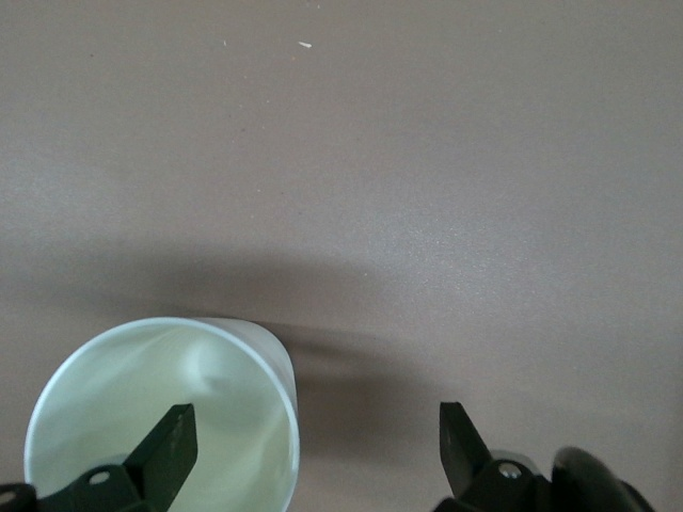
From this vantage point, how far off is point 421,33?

20.1 cm.

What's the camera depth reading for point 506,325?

19.7 cm.

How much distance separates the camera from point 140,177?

19.7 cm.

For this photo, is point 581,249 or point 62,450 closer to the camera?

Point 62,450.

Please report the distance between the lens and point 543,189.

19.9 cm.

